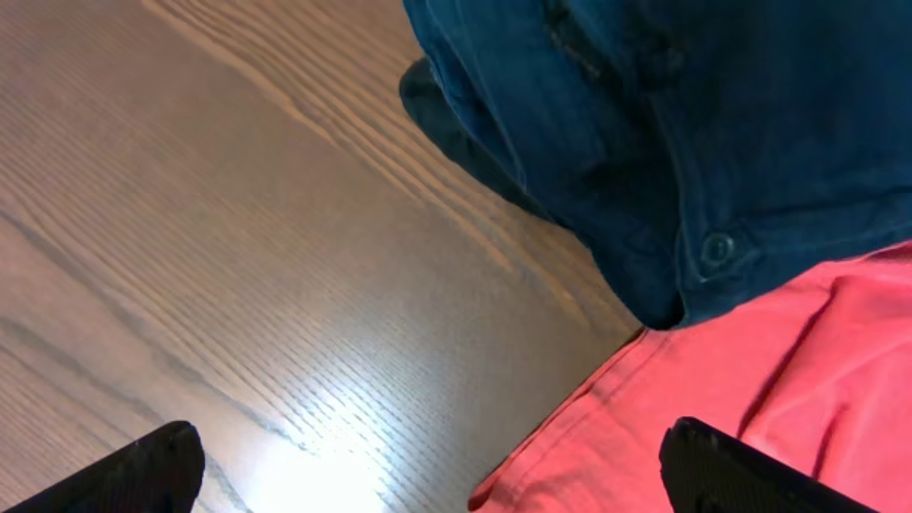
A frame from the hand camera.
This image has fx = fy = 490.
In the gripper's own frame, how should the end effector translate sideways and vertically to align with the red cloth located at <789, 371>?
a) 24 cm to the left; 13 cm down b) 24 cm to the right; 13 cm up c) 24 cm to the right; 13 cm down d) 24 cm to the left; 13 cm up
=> c
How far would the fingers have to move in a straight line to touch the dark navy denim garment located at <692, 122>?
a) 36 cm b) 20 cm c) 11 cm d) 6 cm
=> b
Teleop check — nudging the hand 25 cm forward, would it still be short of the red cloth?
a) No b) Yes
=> a
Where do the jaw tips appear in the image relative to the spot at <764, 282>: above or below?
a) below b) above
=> a
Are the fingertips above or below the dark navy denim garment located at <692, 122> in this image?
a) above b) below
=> b
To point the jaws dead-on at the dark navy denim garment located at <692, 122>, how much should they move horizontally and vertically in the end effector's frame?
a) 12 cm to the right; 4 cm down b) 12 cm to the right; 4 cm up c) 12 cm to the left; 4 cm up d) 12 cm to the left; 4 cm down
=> b
